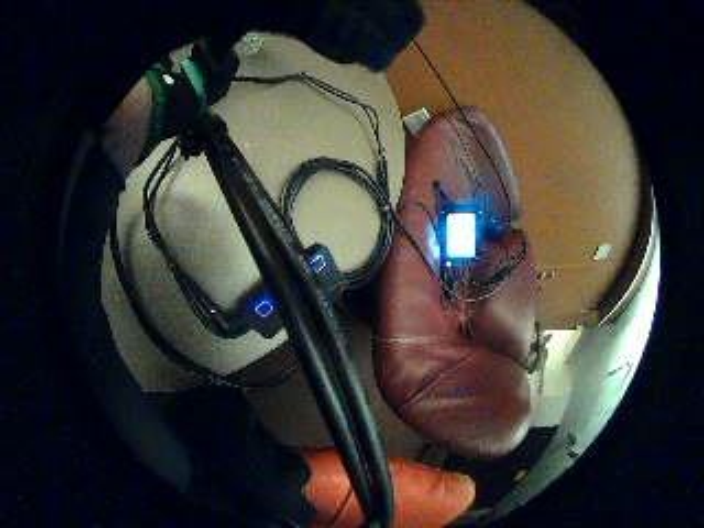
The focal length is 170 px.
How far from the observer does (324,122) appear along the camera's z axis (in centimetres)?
19.1

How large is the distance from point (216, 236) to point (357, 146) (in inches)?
9.04

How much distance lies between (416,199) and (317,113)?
0.22m

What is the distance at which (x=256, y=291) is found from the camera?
131 mm

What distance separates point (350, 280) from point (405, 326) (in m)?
0.11

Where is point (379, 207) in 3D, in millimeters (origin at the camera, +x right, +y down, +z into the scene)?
(34, -71, 247)

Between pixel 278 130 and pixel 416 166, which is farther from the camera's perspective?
pixel 416 166

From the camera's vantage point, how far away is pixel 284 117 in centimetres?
15.1

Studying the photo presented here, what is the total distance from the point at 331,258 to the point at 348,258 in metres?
0.06

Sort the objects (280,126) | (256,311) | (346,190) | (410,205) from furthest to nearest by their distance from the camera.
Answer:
(410,205) > (346,190) > (280,126) > (256,311)

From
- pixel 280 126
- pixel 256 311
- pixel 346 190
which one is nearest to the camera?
pixel 256 311

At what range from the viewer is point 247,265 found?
12.8 centimetres

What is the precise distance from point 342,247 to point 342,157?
127 mm

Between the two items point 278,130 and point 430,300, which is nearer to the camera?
point 278,130

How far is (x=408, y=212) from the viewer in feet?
0.94

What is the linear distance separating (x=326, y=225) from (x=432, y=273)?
0.19 m

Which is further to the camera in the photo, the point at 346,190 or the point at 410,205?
the point at 410,205

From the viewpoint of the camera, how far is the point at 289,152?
0.515 ft

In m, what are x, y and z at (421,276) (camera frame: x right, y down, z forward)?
(0.102, 0.035, 0.255)

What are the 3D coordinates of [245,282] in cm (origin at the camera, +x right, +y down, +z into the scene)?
(-9.7, 2.5, 12.5)

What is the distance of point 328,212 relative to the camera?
19.1 cm

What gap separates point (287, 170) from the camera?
15.6 centimetres

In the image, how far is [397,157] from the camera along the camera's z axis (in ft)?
1.01
